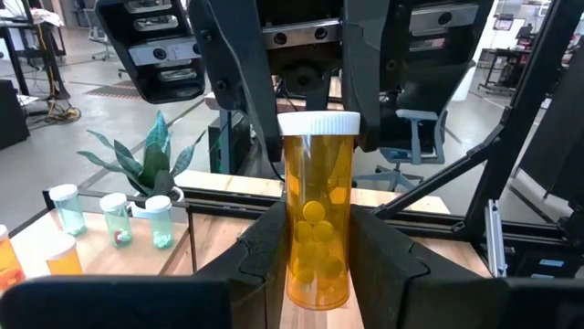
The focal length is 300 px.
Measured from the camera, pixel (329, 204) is 9.2cm away.
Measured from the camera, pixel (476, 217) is 61.3cm away.
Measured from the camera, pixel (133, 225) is 38.9cm away.
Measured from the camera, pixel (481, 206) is 60.0cm away.
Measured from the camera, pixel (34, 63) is 380.5cm away.
